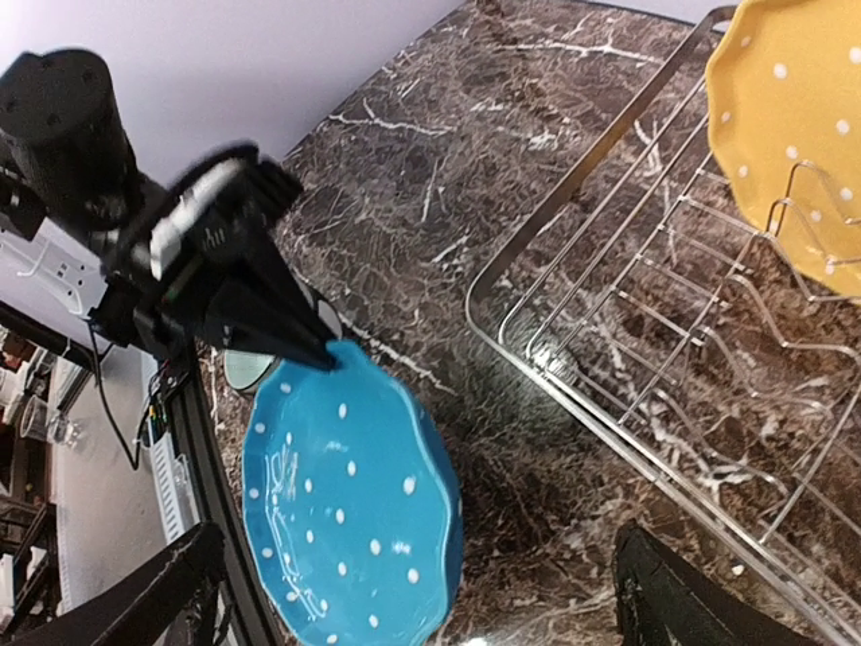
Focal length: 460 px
Before grasping, the arm should get the dish rack at (662, 316) into the image centre. Should the camera yaw left or right?
right

If this photo were printed on thin paper and viewed from the printed side, on which side would the dish rack at (662, 316) be: left or right?
right

